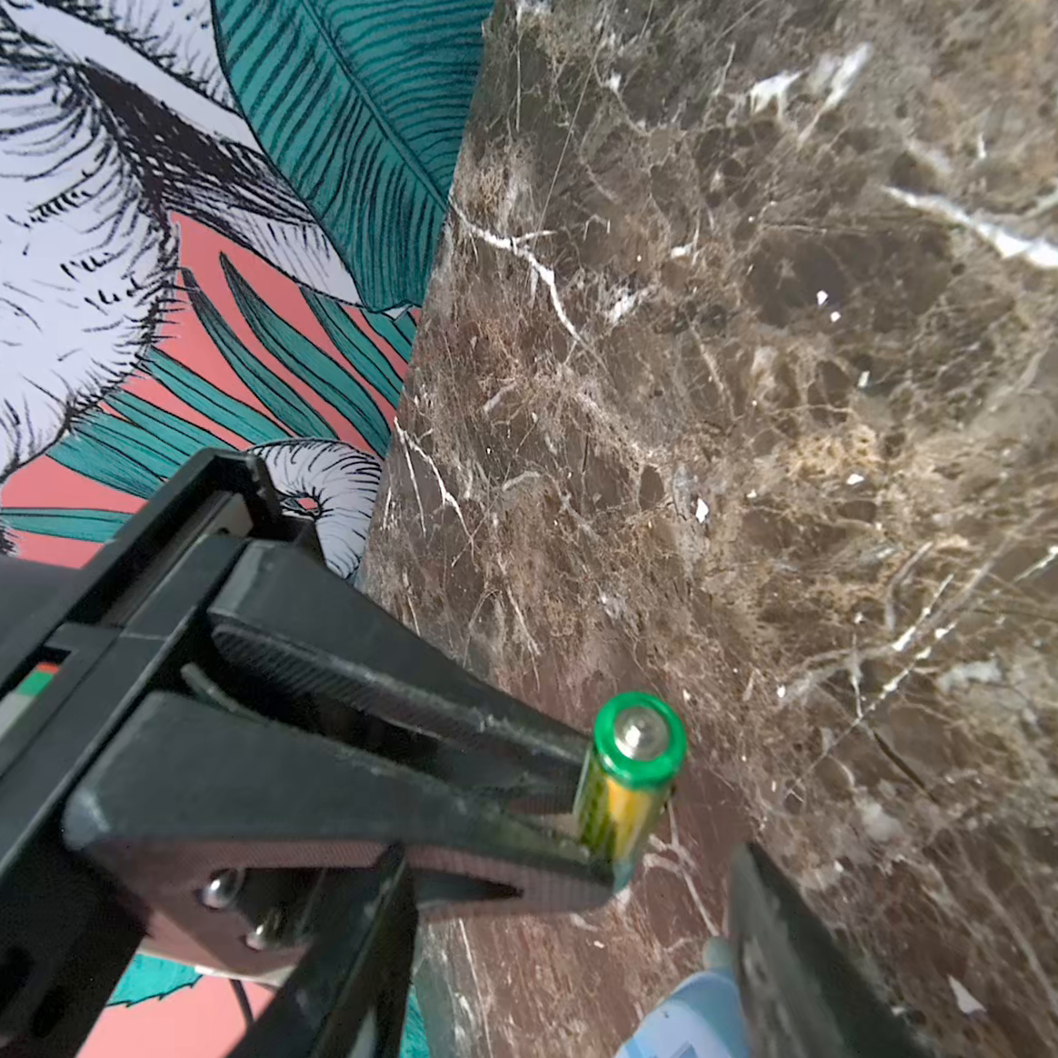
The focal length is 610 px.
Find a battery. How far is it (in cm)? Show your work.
Pixel: (639, 729)
Endpoints: (584, 770), (665, 803)
Size in the image = √((665 − 584)² + (803 − 770)²) = 87 px
Real size ≈ 1.3 cm
Depth = focal length × real size / size in the image = 610 × 1.3 / 87 = 9.1 cm
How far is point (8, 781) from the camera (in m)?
0.081
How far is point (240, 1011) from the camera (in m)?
0.486
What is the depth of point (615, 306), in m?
0.278
